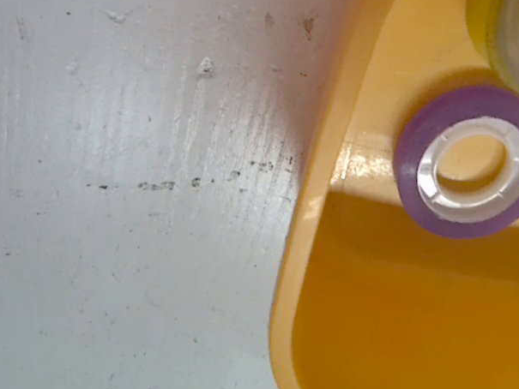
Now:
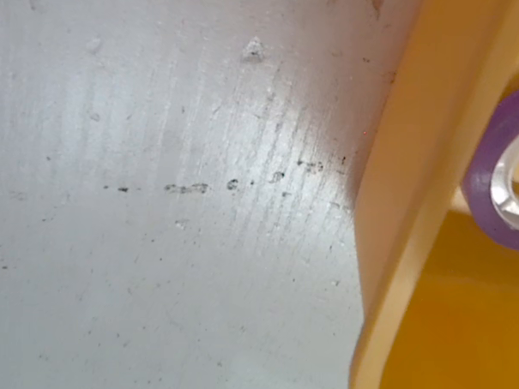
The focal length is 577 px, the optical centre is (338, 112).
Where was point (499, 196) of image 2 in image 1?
[428, 190]
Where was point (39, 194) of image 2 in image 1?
[33, 191]
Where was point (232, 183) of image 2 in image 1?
[195, 181]
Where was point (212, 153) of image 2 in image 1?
[176, 155]
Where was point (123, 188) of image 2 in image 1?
[103, 186]
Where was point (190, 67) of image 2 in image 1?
[152, 83]
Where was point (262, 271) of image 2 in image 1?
[226, 257]
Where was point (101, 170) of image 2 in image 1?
[84, 170]
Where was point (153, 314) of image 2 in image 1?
[135, 295]
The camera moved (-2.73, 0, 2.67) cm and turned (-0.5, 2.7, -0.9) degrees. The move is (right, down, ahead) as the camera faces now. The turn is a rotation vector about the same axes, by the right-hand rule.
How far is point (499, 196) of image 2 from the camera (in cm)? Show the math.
Same point in image 1: (428, 190)
Lens distortion: small
Corrected for the turn = (428, 190) rotated by (0.5, -2.7, 0.9) degrees = (399, 186)
Shift in x = 399 − 499 = -100 px
Pixels from centre = 399 − 338 = 61 px
Depth = (focal length × move right − pixels from centre × move ahead) ÷ shift = (577 × (-2.73) − 61 × 2.67) ÷ (-100) = (-1575.21 − 162.87) ÷ (-100) = -1738.08 ÷ (-100) = 17.4 cm
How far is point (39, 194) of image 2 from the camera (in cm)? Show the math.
Same point in image 1: (33, 191)
Lens distortion: small, but non-square pixels can throw off triangulation
Estimated depth ≈ 16.0 cm
